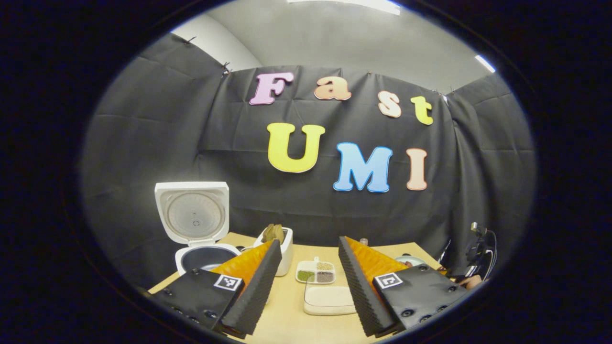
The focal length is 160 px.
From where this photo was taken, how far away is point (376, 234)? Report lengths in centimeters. Close to 87.4 cm.
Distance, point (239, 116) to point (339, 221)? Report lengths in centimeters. Around 104.9 cm.
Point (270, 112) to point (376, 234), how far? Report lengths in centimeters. approx 116.4 cm
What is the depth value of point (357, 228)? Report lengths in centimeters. The camera is 89.5 cm from point (357, 228).
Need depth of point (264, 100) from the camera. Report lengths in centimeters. Maybe 92.2 cm.
